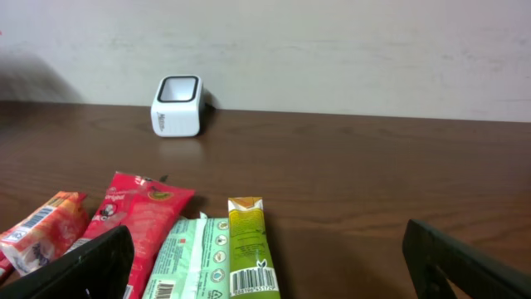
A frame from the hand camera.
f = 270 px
Q1. If a text caption were centered exactly between the barcode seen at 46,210 and the green packet seen at 191,270, on which side of the caption would the green packet seen at 191,270 be: right or left?
A1. right

Q2. Putting the green packet seen at 191,270 into the spot the barcode currently occupies means moving it which way in the image, right or left?
A2. left

Q3. Reading the photo as a north-up map, which of the green packet seen at 191,270 or the barcode would you reach first when walking in from its northern edge?
A3. the barcode

Q4. If a gradient fades the image to black at its top edge, which of the barcode or the green packet seen at 191,270 would be dimmed more?
A4. the barcode

